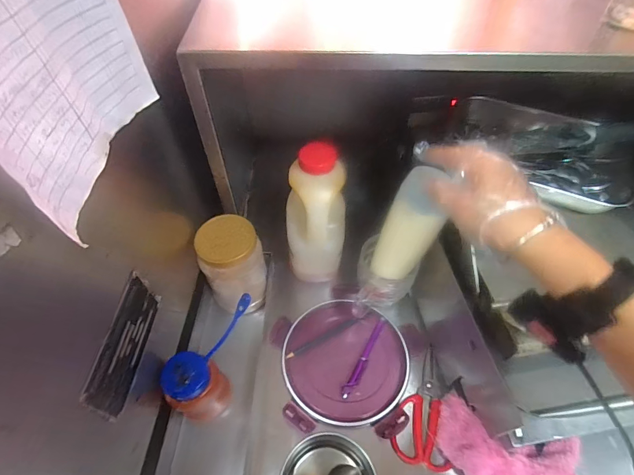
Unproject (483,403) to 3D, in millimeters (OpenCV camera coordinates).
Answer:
(242, 241, 517)

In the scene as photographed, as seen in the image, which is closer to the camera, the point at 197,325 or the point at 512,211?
the point at 512,211

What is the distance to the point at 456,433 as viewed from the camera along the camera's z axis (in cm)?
51.0

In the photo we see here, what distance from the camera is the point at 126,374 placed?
380 millimetres

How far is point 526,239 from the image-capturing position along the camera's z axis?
0.316 m

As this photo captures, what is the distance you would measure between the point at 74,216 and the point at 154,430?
340 mm

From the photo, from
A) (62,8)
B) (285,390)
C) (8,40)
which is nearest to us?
(8,40)

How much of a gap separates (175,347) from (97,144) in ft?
1.057

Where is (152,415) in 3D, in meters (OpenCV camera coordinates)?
(-0.206, 0.223, 0.448)

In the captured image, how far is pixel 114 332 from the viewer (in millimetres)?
355

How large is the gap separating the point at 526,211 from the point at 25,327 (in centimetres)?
40.9

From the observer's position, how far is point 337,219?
584 millimetres

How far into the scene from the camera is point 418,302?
626 millimetres

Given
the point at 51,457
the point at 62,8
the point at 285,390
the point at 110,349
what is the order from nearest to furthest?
the point at 62,8
the point at 51,457
the point at 110,349
the point at 285,390

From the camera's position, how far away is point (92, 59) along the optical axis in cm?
27.9

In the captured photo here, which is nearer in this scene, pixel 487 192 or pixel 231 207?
pixel 487 192

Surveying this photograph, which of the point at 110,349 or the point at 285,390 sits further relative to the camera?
the point at 285,390

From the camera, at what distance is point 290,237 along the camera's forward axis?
622mm

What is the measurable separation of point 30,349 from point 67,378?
0.051 m

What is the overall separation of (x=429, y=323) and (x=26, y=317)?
0.545 m

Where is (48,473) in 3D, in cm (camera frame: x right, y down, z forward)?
(-20.7, 18.3, 27.7)

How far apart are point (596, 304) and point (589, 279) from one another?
20mm

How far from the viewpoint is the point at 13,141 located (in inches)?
7.80
